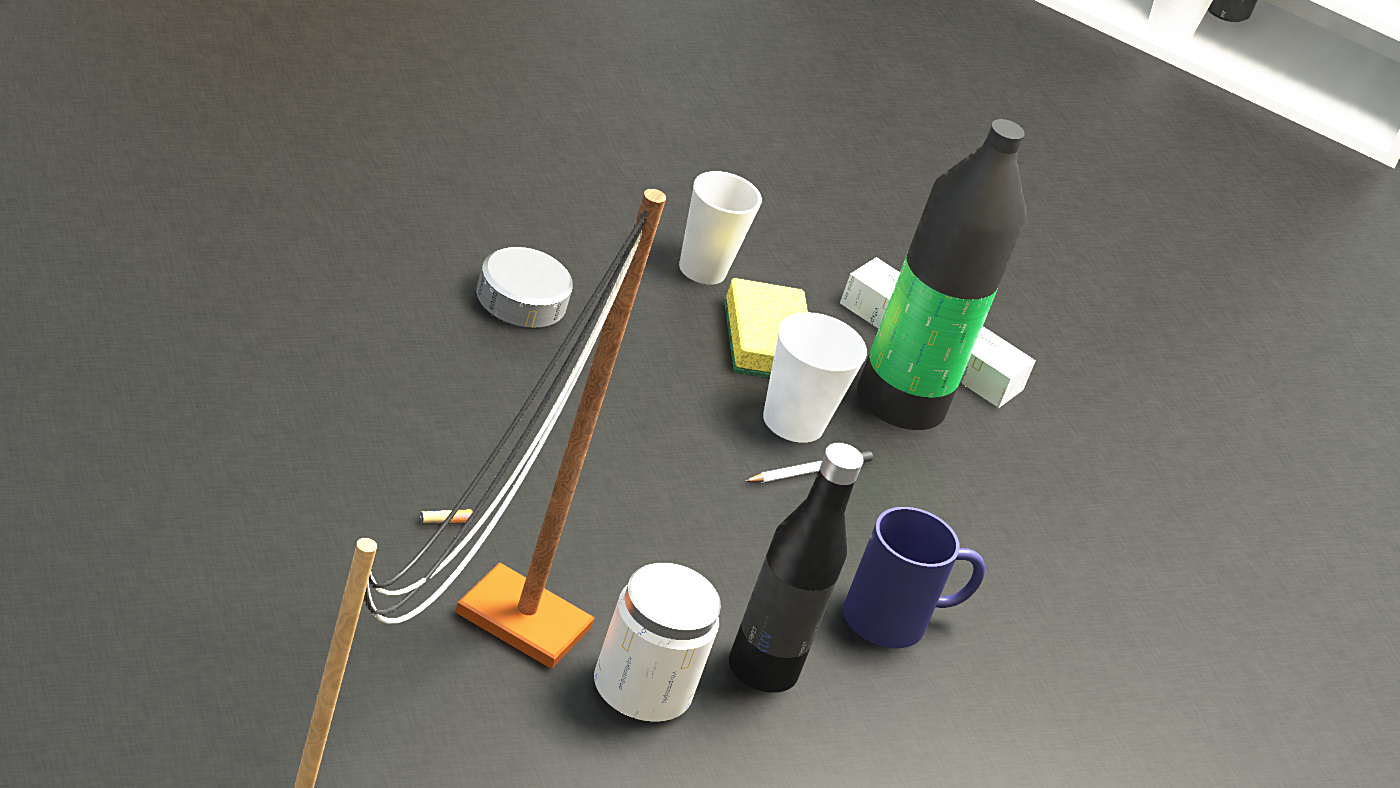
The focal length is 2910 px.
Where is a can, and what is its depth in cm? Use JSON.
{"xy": [524, 287], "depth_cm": 265.0}
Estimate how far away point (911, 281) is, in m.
2.619
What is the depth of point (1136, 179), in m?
3.158
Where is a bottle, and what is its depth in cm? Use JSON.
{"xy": [797, 579], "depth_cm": 229.3}
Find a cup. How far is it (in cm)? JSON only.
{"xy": [717, 225], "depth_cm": 274.0}
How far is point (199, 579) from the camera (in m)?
2.296
